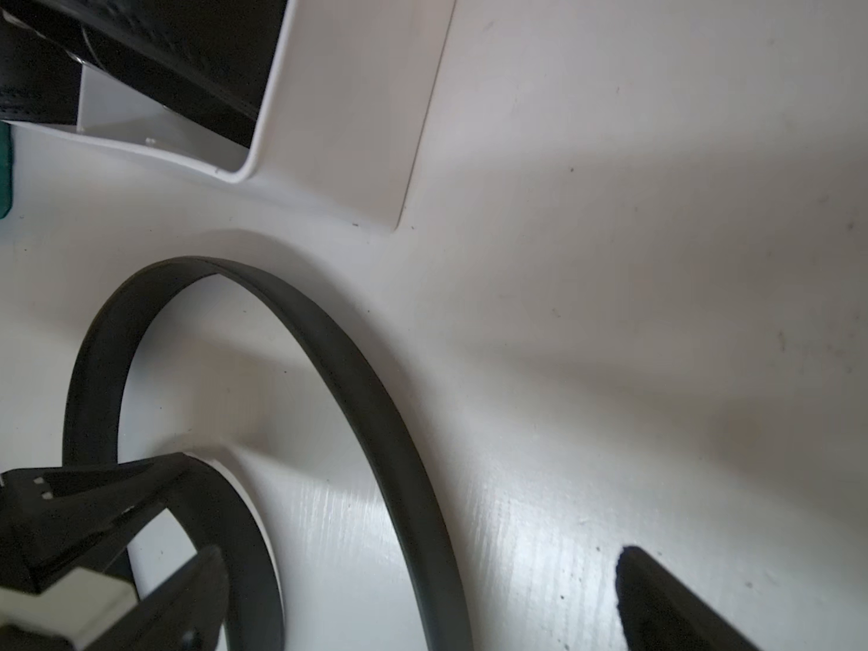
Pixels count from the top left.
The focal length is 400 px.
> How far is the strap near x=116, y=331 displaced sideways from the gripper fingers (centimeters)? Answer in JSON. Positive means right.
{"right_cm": -21.0}
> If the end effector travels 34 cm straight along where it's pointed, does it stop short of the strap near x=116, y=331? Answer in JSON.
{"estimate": false}
